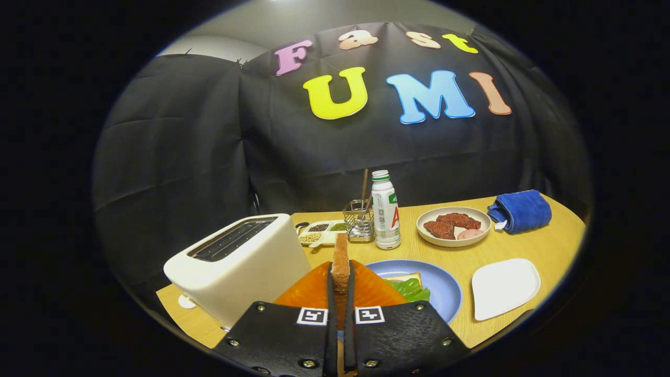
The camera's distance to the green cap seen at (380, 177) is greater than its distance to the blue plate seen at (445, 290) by 16.7 cm.
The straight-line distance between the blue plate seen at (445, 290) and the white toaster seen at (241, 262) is 28.8 cm.
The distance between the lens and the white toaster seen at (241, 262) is 13.8 cm.
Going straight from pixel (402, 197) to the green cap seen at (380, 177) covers 40.1 cm.
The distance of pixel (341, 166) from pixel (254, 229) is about 57.8 cm.
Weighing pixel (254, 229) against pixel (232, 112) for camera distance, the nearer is pixel (254, 229).
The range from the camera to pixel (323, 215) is 73.0 cm.
